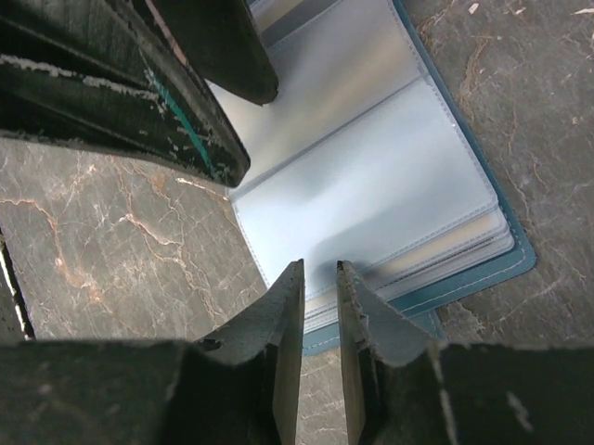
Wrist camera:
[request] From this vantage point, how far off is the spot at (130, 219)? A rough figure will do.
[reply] 22 cm
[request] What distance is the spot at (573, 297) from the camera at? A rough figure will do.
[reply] 13 cm
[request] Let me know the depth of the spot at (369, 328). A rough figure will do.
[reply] 8 cm
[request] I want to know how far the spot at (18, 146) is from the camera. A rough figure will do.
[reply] 26 cm
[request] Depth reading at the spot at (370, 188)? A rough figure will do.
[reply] 15 cm
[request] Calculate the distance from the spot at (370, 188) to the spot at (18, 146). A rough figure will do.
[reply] 24 cm
